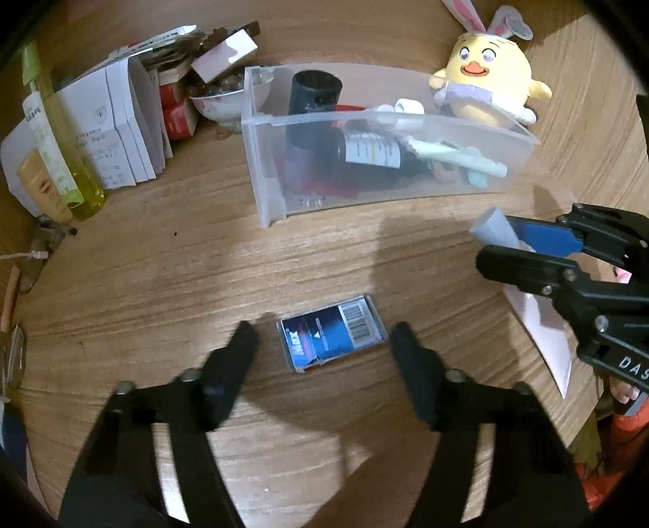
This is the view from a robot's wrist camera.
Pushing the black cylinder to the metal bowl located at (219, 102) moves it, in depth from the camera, farther
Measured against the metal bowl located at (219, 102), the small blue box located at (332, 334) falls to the right in the image.
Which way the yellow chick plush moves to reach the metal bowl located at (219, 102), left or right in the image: left.
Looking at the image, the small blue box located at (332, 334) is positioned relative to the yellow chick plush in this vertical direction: down.
